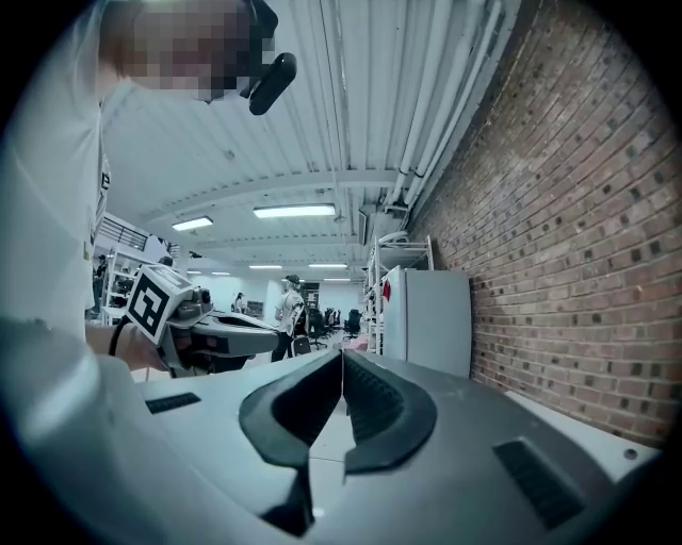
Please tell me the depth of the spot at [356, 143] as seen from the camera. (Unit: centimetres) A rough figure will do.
I'd estimate 145 cm.

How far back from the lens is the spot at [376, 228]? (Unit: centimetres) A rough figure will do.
Its depth is about 261 cm.

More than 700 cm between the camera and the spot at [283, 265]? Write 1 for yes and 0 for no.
0

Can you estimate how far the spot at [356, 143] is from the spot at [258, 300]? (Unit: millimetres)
I get 4548 mm.

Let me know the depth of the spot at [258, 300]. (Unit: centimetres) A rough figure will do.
Close to 437 cm.

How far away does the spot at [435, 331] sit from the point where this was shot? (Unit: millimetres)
Depth: 924 mm.

